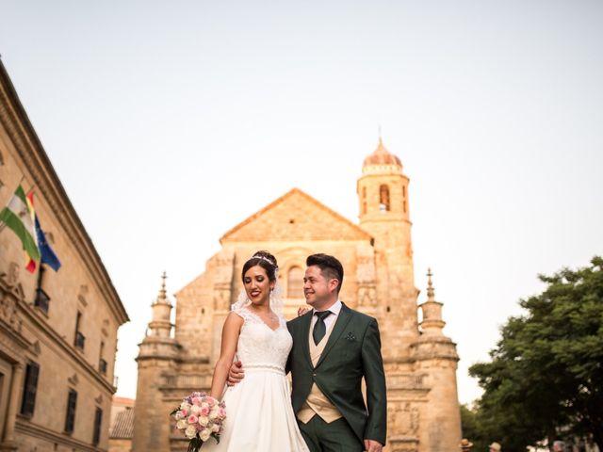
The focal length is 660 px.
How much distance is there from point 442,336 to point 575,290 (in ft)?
22.6

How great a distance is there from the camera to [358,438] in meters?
4.62

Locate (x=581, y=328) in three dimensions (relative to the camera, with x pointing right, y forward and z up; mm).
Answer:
(8879, 20859, -3238)

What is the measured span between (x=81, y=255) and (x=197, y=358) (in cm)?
967

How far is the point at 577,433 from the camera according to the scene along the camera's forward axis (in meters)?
26.8

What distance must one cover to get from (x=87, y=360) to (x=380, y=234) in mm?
16325

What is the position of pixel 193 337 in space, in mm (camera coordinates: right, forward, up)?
(-4859, 29656, -5028)

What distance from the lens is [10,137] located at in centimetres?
1403

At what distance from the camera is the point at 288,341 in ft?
16.5

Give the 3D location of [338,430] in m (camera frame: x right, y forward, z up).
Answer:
(0.26, 4.66, -1.45)

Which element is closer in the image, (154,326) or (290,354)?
(290,354)

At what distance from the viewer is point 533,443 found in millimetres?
33875

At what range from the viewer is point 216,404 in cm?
451

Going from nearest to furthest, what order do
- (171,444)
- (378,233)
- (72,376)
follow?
(72,376) → (171,444) → (378,233)

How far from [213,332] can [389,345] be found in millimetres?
7828

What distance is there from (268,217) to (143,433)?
11350mm

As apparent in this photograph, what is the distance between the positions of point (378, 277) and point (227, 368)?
2711cm

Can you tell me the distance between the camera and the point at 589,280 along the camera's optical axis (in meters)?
22.2

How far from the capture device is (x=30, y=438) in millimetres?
15898

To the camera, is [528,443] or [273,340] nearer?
[273,340]

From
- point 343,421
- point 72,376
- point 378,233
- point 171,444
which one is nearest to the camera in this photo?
point 343,421

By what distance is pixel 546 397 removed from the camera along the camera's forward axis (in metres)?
24.3

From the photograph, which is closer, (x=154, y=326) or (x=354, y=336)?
(x=354, y=336)
